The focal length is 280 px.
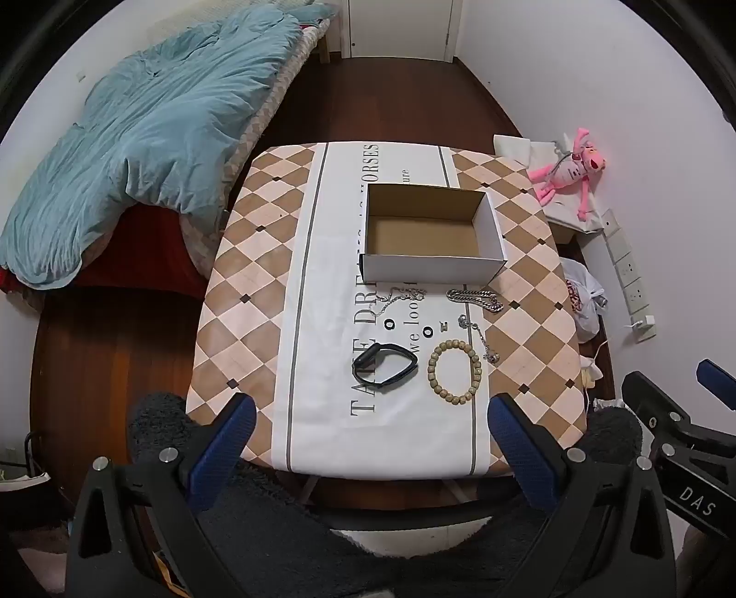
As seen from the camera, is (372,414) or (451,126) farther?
(451,126)

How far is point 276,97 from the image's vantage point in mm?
644

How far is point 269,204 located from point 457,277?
32.6cm

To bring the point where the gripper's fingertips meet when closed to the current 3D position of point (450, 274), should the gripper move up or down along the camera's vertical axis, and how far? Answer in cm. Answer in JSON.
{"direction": "up", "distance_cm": 8.4}

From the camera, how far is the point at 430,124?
1217 millimetres

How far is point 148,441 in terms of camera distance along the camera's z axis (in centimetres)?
25.2

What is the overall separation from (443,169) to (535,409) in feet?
1.416

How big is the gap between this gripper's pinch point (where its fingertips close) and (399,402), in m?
0.212

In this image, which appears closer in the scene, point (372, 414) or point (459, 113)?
point (372, 414)

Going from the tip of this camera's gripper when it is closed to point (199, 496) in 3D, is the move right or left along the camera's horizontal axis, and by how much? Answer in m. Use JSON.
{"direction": "left", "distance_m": 0.052}

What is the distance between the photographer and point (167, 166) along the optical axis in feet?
1.121

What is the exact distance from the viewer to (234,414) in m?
0.091

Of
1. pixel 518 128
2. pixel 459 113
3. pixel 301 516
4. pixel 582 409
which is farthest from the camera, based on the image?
pixel 459 113

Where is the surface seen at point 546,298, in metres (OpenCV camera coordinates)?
(0.272, -0.022, 0.374)

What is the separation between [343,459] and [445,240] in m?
0.333

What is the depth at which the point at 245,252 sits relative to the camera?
0.400 metres

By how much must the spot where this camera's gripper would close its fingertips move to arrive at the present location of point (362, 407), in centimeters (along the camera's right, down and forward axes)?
(-0.8, 7.8, 19.4)

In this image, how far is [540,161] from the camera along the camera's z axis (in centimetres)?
83.3

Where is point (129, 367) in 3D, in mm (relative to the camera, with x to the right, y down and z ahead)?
(-913, 209, 771)

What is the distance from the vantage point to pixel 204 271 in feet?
1.783

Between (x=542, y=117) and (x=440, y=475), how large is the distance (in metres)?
1.408

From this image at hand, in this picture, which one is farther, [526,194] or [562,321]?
[526,194]

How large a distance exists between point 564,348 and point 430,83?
77.87 inches

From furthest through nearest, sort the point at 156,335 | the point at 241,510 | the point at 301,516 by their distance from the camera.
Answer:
the point at 156,335, the point at 301,516, the point at 241,510

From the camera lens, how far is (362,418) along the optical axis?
31.9cm

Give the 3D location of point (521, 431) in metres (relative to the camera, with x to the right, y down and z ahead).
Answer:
(0.052, 0.041, 0.081)

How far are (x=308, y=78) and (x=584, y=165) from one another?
72.87 inches
